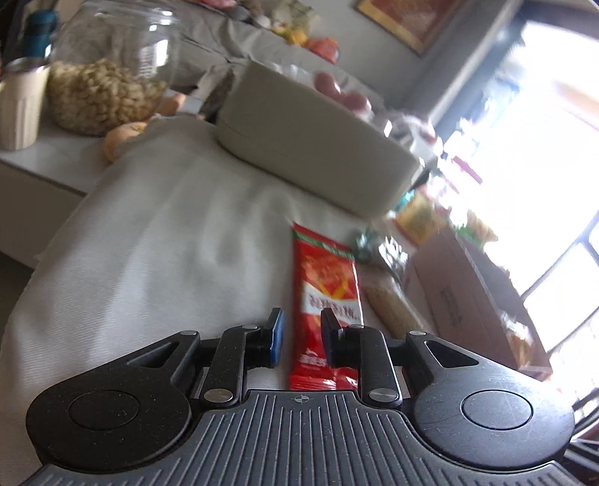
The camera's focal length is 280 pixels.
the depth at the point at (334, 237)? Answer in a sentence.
The camera is separated from the point at (334, 237) by 26.7 centimetres.
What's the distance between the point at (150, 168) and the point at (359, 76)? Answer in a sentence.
From the point at (150, 168) to the point at (359, 76) it is 213.3 centimetres.
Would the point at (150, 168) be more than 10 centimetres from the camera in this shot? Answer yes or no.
Yes
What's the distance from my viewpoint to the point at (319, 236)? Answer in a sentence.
From the viewpoint of this photo, the point at (319, 236) is 24.2 centimetres away.
